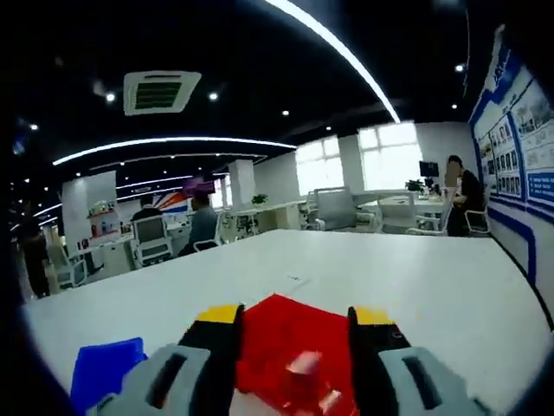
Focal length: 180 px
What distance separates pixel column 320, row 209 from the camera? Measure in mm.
Along the camera's viewing axis, pixel column 320, row 209 is 2023 millimetres out.
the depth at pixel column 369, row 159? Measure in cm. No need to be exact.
From the lens, pixel column 369, row 159 is about 413 centimetres away.
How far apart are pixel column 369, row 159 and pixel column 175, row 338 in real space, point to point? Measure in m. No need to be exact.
From pixel column 369, row 159 to pixel column 175, row 338 it is 4.84 metres.
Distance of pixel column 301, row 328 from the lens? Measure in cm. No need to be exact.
Seen from the camera, pixel column 301, row 328 lies at a depth of 18 centimetres.
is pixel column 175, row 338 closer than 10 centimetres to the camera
No
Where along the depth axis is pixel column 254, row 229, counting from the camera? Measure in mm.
The estimated depth of pixel column 254, row 229 from the camera is 4418 millimetres.
